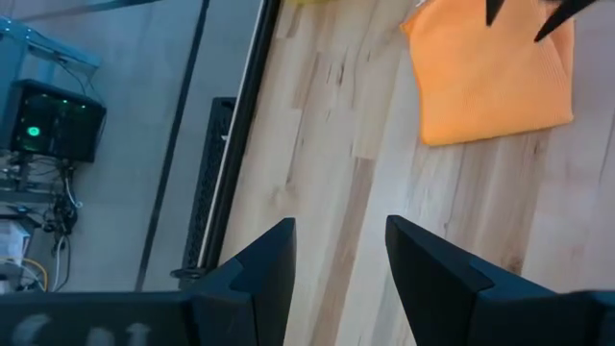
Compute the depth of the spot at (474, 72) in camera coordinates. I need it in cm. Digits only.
35.5

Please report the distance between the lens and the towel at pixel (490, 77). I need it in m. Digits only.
0.345

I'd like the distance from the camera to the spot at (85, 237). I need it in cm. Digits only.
232.2

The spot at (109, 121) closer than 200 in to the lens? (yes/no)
Yes

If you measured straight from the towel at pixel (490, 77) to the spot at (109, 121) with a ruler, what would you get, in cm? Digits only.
270.4

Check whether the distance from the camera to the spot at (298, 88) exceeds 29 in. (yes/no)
No

